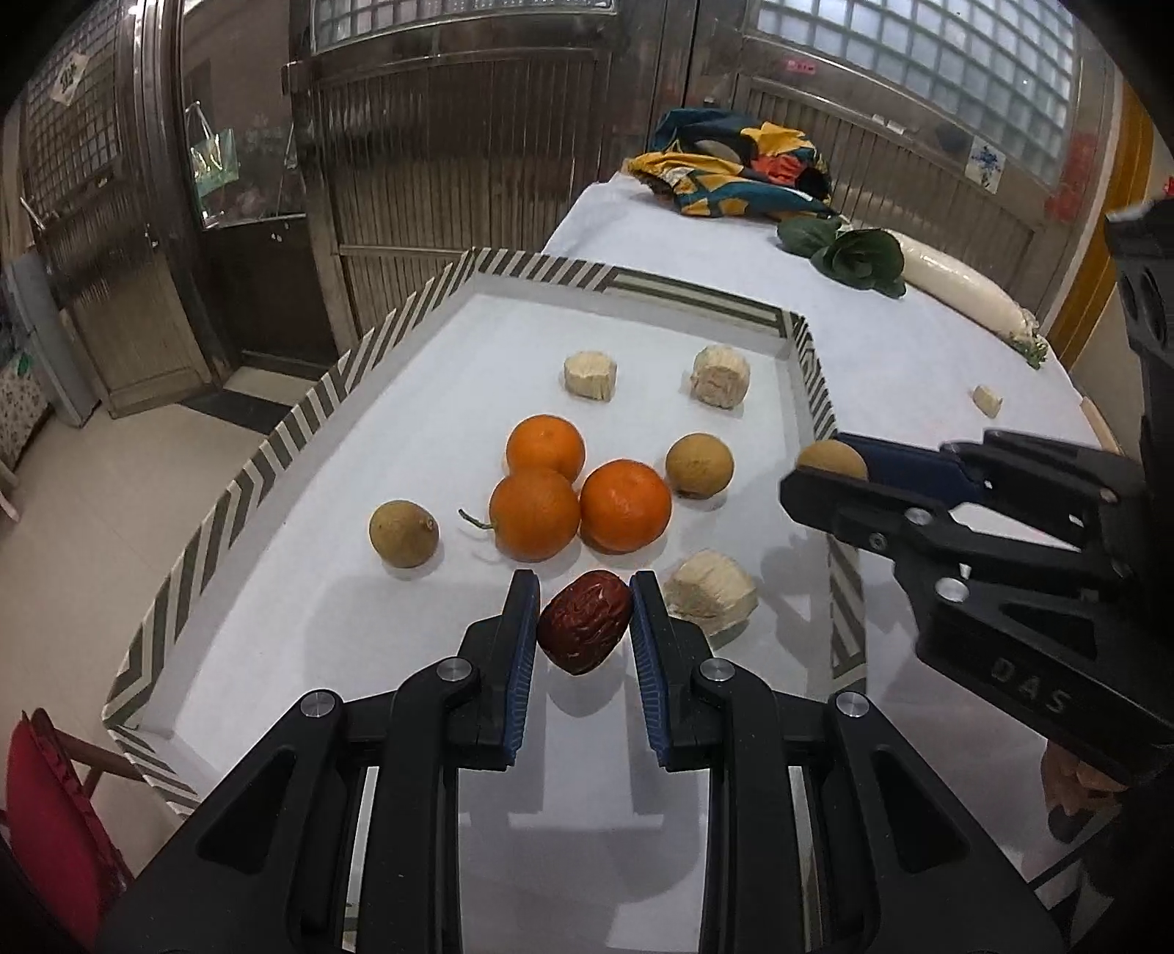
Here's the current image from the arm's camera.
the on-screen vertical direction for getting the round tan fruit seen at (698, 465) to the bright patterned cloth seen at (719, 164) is up
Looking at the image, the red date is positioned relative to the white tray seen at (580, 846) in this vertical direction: up.
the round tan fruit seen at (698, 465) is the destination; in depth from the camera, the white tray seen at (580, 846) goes farther
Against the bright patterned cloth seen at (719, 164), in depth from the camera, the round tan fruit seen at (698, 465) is closer.
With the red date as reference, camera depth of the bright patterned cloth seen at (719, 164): farther.
